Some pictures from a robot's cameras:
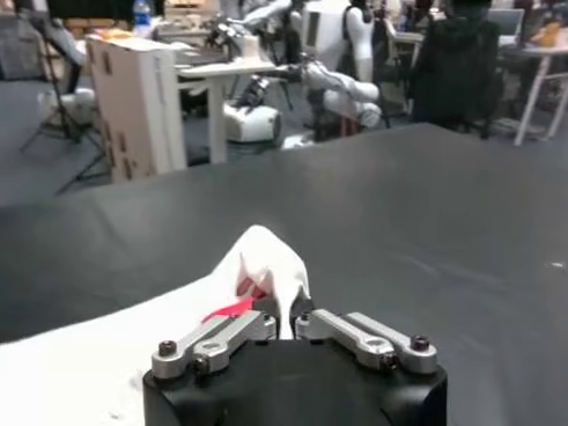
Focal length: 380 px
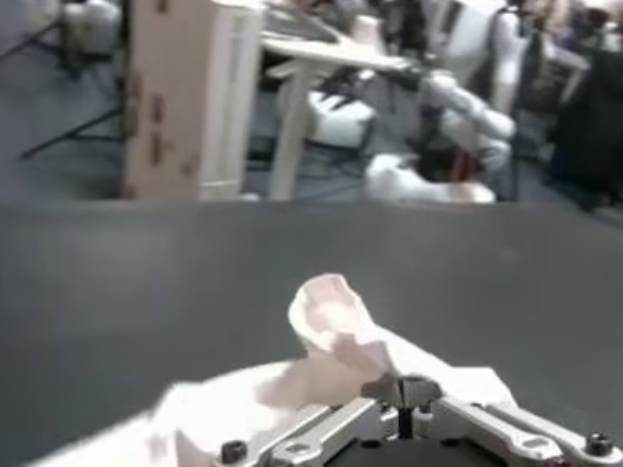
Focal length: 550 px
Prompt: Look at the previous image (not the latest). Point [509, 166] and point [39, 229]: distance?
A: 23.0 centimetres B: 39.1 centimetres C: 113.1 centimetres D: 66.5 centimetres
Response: D

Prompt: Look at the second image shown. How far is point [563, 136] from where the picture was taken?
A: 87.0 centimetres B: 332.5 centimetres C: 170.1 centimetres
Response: B

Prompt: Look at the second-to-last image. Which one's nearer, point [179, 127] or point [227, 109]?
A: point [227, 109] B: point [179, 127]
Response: B

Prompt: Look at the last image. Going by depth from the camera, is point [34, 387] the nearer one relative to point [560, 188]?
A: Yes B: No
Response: A

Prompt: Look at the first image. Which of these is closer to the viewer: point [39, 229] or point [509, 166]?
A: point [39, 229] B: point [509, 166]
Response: A

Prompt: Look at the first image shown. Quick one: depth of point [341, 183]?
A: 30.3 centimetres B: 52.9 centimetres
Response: B

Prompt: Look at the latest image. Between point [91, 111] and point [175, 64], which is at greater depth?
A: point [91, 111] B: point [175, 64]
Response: A

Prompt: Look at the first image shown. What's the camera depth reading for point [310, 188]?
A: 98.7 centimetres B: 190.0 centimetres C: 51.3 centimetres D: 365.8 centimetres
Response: C

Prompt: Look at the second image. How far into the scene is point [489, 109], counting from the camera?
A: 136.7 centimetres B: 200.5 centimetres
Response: B

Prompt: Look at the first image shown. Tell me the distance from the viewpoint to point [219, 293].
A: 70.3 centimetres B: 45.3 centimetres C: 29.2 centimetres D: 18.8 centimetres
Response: C

